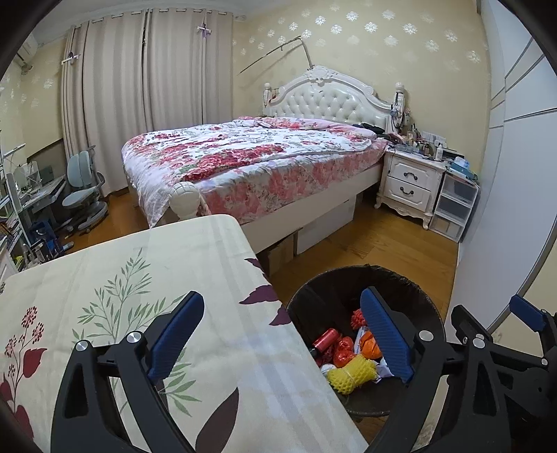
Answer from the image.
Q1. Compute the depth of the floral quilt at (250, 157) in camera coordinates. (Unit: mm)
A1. 790

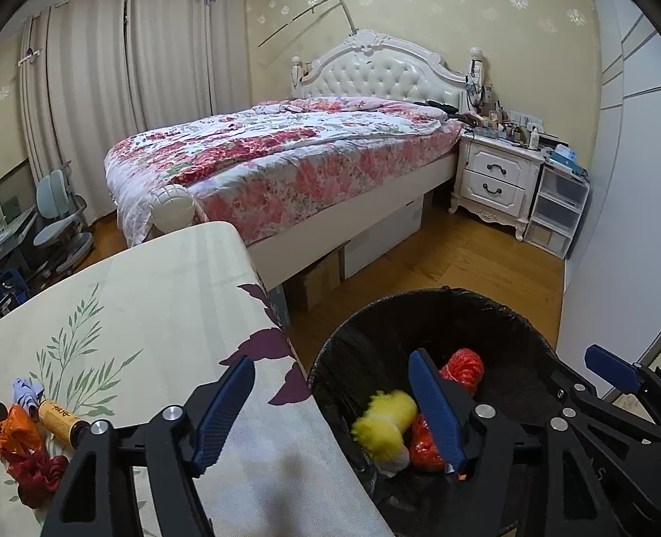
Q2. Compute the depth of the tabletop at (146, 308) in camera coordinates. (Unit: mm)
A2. 206

